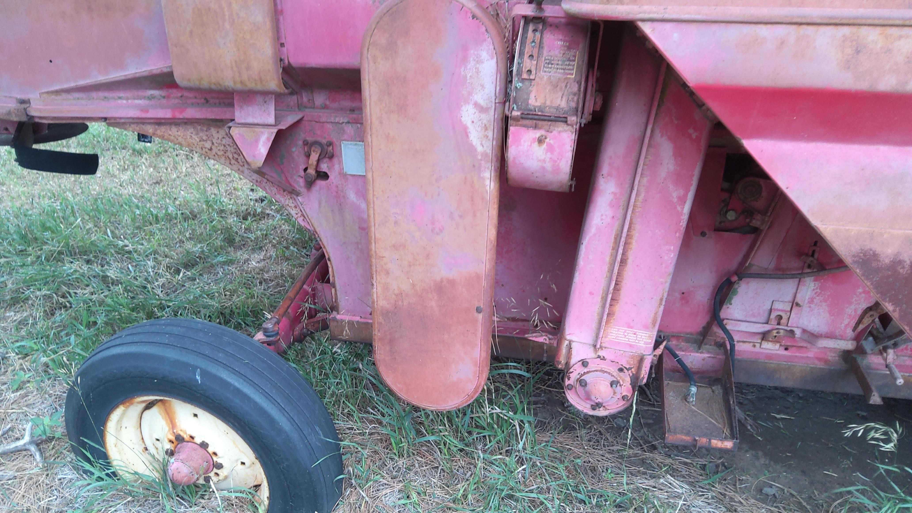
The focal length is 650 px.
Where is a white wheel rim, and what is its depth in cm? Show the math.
Position in the image: (159, 434)
Edge pixels: (106, 421), (265, 472)
Apparent size = sqrt((265 - 106)**2 + (472 - 421)**2) = 167 px
Actual size ~ 43.1 cm
Depth = focal length * actual size / apparent size = 650 * 43.1 / 167 = 167.8 cm
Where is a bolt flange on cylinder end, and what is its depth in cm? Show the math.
Position in the image: (598, 386)
Edge pixels: (565, 380), (632, 392)
Apparent size = sqrt((632 - 565)**2 + (392 - 380)**2) = 68 px
Actual size ~ 16.4 cm
Depth = focal length * actual size / apparent size = 650 * 16.4 / 68 = 156.8 cm
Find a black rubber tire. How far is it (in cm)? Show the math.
Position in the image: (219, 392)
Edge pixels: (93, 354), (339, 453)
Apparent size = sqrt((339 - 93)**2 + (453 - 354)**2) = 265 px
Actual size ~ 63.3 cm
Depth = focal length * actual size / apparent size = 650 * 63.3 / 265 = 155.3 cm
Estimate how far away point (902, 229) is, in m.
1.12
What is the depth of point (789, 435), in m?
2.05
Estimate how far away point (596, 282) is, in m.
1.45
